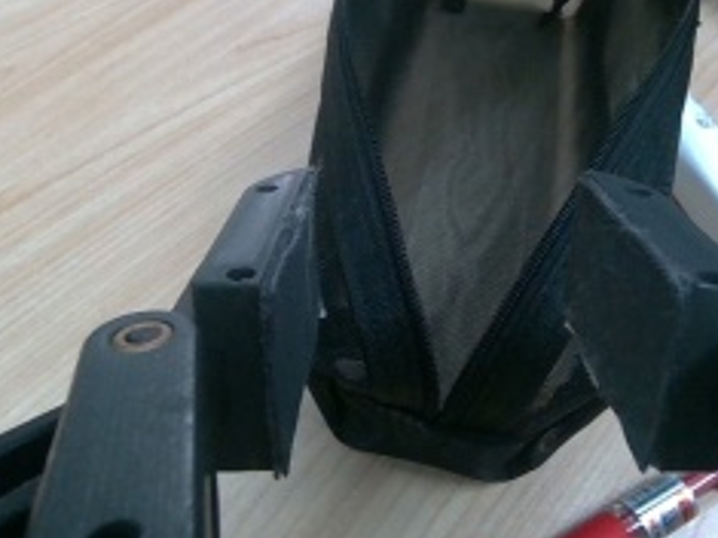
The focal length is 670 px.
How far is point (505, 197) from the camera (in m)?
0.23
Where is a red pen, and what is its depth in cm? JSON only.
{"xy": [661, 502], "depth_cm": 16.2}
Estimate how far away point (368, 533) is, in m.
0.16
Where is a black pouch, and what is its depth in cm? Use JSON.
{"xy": [511, 38], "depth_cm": 27.4}
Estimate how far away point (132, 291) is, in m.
0.20
